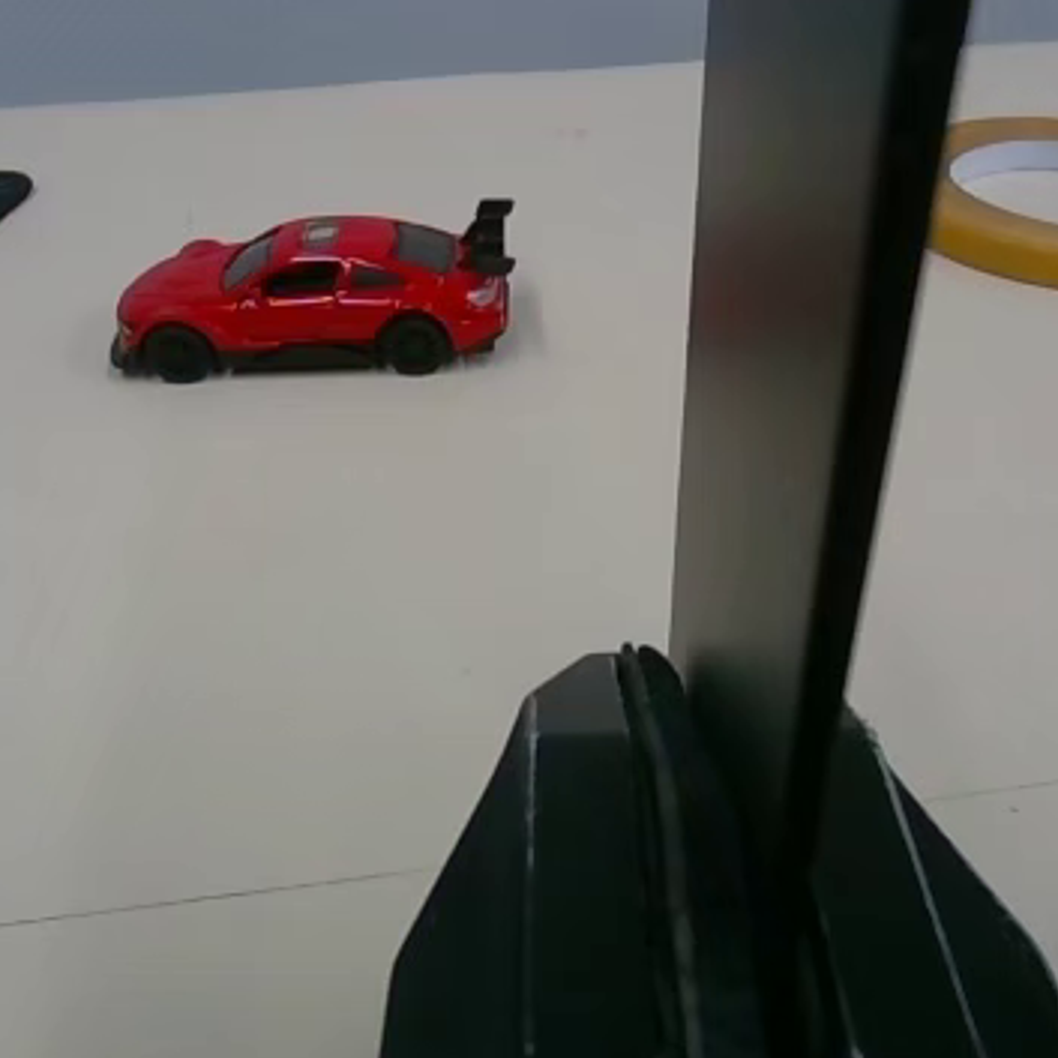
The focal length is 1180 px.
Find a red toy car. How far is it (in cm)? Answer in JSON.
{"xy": [328, 292], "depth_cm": 29.7}
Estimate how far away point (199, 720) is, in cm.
20.5
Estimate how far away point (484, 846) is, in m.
0.069
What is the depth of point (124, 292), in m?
0.309
